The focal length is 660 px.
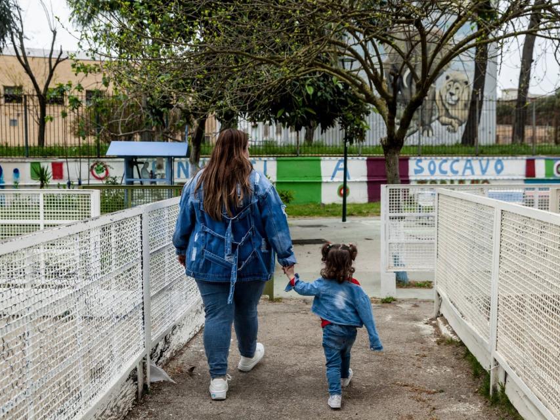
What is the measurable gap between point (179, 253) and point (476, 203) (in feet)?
7.37

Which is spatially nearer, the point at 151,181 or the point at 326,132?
the point at 151,181

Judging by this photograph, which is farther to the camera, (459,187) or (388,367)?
(459,187)

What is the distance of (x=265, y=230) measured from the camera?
4.27m

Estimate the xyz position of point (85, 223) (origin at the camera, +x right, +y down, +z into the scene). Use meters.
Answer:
(-1.02, 0.07, 3.43)

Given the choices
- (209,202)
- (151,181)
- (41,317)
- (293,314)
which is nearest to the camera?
(41,317)

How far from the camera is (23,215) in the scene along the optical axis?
7.39 metres

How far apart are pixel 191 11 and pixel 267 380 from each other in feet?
24.7

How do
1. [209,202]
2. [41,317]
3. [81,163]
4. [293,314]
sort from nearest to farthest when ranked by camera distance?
[41,317] → [209,202] → [293,314] → [81,163]

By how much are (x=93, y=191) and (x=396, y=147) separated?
4.48 m

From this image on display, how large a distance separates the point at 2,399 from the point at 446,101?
102 ft

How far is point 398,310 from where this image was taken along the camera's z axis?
732cm

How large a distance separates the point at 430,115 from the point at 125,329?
67.1 ft

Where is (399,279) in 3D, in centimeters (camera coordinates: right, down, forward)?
(163, 95, 895)

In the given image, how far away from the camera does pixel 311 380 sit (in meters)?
4.75

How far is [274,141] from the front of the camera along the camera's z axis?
20.5 m

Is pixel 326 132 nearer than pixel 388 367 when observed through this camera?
No

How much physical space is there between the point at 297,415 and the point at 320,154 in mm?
16722

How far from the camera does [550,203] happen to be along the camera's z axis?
6.24 m

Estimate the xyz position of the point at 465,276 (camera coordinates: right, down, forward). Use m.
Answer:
(1.50, 0.54, 5.31)

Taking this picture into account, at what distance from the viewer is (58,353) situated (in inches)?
119

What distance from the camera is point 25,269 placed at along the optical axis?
2.74 m

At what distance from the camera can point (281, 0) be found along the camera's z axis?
818 centimetres
